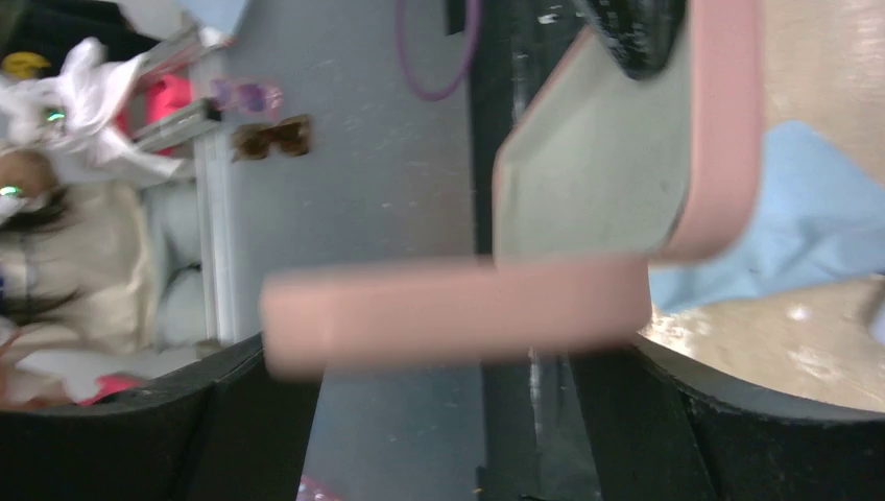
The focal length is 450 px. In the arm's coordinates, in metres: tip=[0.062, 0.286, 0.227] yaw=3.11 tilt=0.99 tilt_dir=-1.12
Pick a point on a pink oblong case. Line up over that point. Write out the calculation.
Pink oblong case: pixel (462, 308)
Spot straight below the gripper: (619, 298)
Offset right in the image ≈ 0.048 m (as if seen from straight overhead; perspective puts the point's pixel left of the landing spot)
Offset up in the image ≈ 0.017 m (as if seen from straight overhead; perspective puts the point's pixel below the landing spot)
Image right, in the arm's axes = (cos(yaw), sin(yaw)) = (cos(3.11), sin(3.11)) = (-1.000, 0.032)
Image up, in the arm's axes = (-sin(yaw), cos(yaw)) = (-0.032, -1.000)
Move = offset right * image right + offset up * image up = 0.048 * (-1.000, 0.032) + 0.017 * (-0.032, -1.000) = (-0.049, -0.015) m
New position = tip + move = (0.062, 0.286) + (-0.049, -0.015) = (0.013, 0.271) m
Length of the move = sqrt((-0.049)^2 + (-0.015)^2) = 0.051 m
Lined up before moving (within 0.02 m)? 0.051 >= 0.02, so no
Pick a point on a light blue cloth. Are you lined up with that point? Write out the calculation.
Light blue cloth: pixel (812, 240)
Spot straight below the gripper: (619, 298)
Offset right in the image ≈ 0.110 m
Offset up in the image ≈ 0.038 m
Image right, in the arm's axes = (cos(yaw), sin(yaw)) = (cos(3.11), sin(3.11)) = (-1.000, 0.032)
Image up, in the arm's axes = (-sin(yaw), cos(yaw)) = (-0.032, -1.000)
Move = offset right * image right + offset up * image up = 0.110 * (-1.000, 0.032) + 0.038 * (-0.032, -1.000) = (-0.111, -0.034) m
New position = tip + move = (0.062, 0.286) + (-0.111, -0.034) = (-0.049, 0.252) m
Length of the move = sqrt((-0.111)^2 + (-0.034)^2) = 0.116 m
Lined up (within 0.02 m)? 0.116 >= 0.02, so no
